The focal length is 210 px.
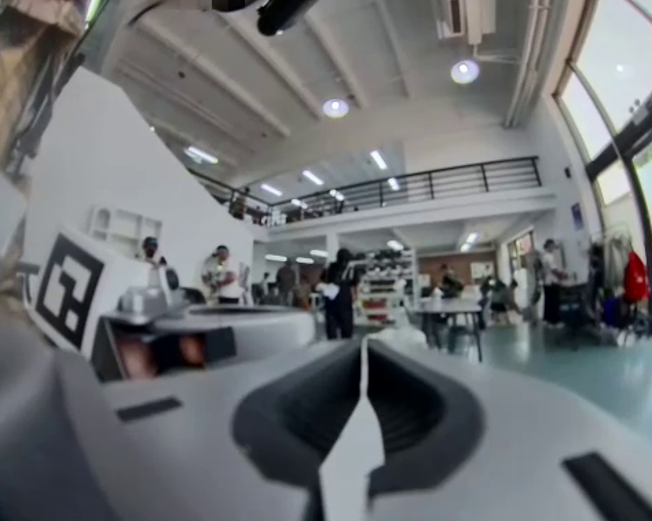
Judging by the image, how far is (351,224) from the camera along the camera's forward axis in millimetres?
4796

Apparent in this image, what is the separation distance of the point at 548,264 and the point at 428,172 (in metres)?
3.105

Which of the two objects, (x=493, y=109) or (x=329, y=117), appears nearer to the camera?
(x=493, y=109)

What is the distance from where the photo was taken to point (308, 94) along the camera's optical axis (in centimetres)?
472.6

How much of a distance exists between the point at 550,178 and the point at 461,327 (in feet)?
12.005

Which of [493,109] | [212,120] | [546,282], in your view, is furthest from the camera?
[212,120]

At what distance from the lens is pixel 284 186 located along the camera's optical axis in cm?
835.2

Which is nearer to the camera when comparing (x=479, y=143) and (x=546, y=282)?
(x=546, y=282)

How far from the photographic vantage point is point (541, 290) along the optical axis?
8.357 feet

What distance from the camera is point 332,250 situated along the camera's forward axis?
5.152 meters

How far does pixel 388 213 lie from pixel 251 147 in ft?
18.913

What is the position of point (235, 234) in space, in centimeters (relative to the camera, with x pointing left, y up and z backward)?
(176.4, 48.5, -396.3)

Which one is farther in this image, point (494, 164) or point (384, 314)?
point (384, 314)

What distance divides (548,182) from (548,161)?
0.434 m

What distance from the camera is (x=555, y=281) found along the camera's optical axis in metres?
2.178

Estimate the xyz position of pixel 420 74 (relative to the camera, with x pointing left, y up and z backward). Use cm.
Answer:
(-202.3, 433.1, -337.9)

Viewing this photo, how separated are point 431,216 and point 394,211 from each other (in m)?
0.814

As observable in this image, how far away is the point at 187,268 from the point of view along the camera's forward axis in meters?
3.004

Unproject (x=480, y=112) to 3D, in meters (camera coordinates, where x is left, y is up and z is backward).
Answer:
(-3.574, 3.553, -3.322)

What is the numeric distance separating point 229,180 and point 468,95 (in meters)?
8.799

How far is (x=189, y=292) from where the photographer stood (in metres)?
0.781

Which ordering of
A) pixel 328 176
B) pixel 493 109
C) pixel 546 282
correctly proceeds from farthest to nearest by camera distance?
1. pixel 328 176
2. pixel 493 109
3. pixel 546 282

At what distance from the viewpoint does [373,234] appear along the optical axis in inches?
205.95
